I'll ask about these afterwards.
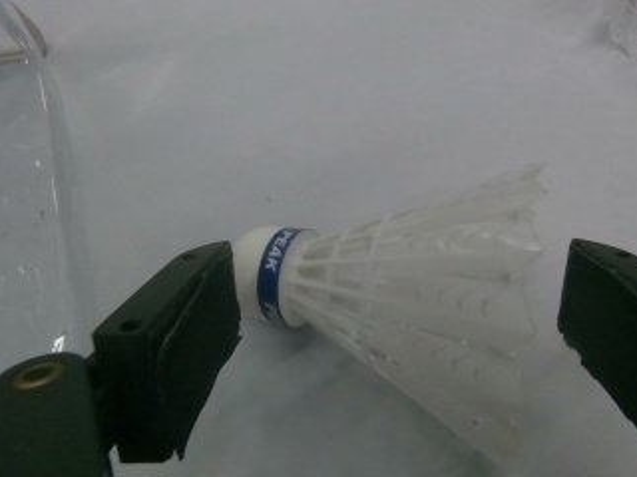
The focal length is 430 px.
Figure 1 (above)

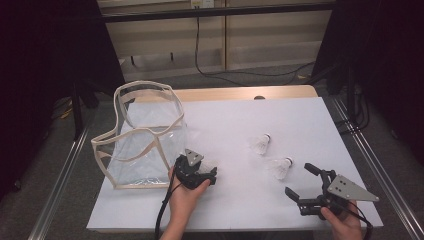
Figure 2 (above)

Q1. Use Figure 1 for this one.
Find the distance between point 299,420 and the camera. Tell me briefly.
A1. 112 millimeters from the camera.

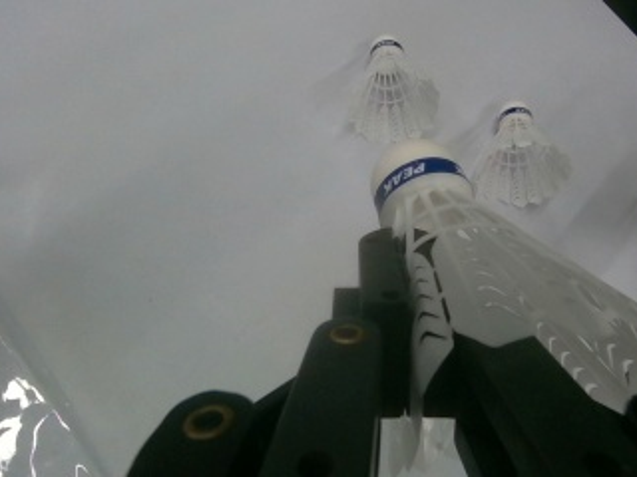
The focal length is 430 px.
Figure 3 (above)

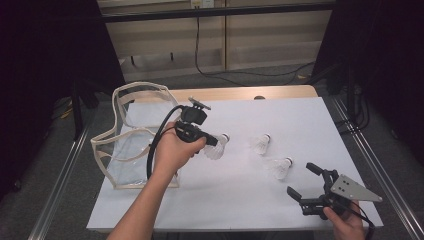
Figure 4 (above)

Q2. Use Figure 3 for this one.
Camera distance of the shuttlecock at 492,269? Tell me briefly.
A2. That's 88 millimeters.

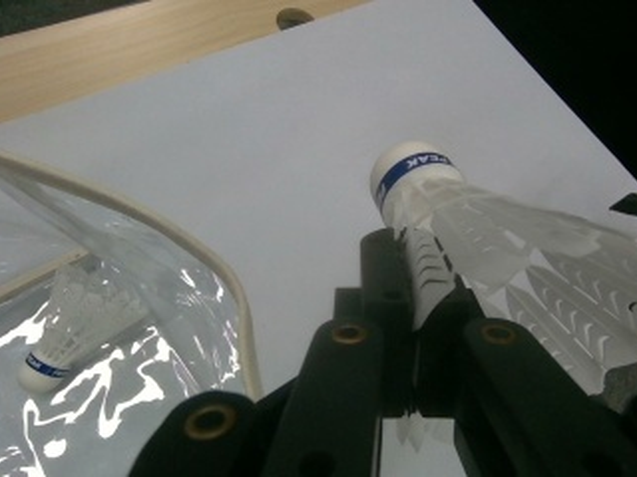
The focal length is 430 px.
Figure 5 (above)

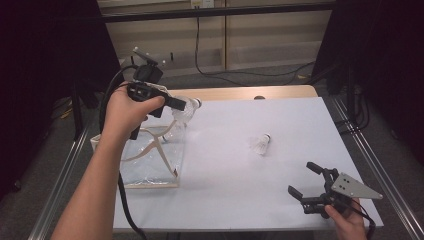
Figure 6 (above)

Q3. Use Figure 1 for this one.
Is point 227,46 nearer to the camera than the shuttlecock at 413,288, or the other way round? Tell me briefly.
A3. The shuttlecock at 413,288, I think.

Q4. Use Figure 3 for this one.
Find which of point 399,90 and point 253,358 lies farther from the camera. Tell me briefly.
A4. Point 399,90 lies farther out.

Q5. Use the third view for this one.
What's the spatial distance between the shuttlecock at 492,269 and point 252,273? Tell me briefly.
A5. Estimated: 196 millimeters.

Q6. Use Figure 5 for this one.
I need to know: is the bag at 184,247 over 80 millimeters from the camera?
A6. Yes.

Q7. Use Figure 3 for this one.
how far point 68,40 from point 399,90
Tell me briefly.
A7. I get 217 millimeters.

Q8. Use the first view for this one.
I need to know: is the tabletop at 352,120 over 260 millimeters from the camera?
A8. No.

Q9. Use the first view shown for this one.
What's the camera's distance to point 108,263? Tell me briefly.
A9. Maybe 141 millimeters.

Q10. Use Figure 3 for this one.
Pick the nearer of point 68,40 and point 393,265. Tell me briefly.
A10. Looks like point 393,265.

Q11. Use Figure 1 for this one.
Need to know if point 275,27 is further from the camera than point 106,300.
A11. Yes.

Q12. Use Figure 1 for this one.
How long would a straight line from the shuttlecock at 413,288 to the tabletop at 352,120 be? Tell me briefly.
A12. Close to 105 millimeters.

